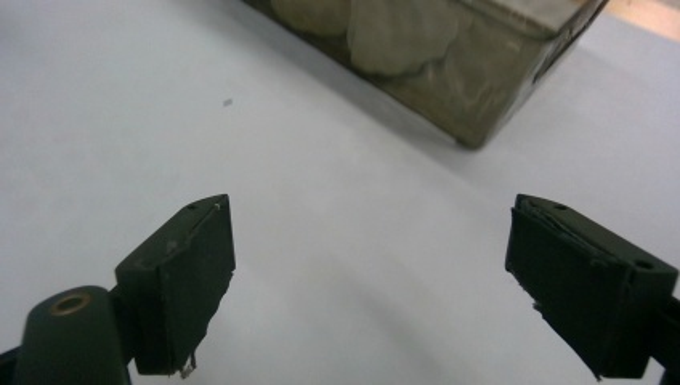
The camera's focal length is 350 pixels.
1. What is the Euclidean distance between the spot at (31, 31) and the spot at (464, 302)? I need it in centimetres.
33.4 cm
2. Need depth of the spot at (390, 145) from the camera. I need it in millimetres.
205 mm
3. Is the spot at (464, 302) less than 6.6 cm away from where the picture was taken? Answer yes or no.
no
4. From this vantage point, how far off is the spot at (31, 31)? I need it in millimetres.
247 mm
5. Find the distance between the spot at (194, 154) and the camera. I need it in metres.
0.197 m
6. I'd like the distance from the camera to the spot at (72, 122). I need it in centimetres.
20.7 cm
